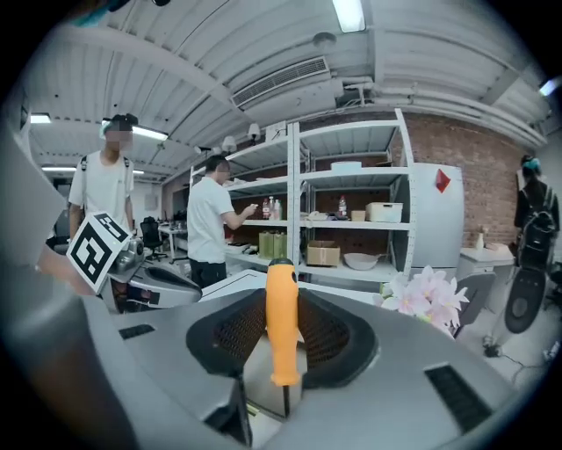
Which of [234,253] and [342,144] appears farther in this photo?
[234,253]

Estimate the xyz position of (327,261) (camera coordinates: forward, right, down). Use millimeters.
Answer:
(1085, 395, 312)

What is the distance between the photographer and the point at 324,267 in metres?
1.12

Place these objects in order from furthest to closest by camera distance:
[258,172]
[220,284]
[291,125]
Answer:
[258,172]
[291,125]
[220,284]

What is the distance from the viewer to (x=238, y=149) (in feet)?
7.64

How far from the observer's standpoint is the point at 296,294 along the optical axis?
0.329 ft

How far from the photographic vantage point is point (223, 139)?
8.395 feet

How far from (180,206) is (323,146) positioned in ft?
10.09

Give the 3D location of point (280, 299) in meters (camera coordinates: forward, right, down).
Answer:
(0.096, -0.001, 0.058)

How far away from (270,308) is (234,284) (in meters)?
0.50

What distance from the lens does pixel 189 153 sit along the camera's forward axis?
2.90 m

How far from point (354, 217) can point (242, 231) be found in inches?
71.84

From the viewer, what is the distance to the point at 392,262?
1113 millimetres

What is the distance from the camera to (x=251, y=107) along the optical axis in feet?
4.68

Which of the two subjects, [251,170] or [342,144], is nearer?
[342,144]

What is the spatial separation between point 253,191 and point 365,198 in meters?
1.44

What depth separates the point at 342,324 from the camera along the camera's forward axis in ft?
0.19

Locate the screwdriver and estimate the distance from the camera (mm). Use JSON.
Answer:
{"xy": [282, 321], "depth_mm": 93}
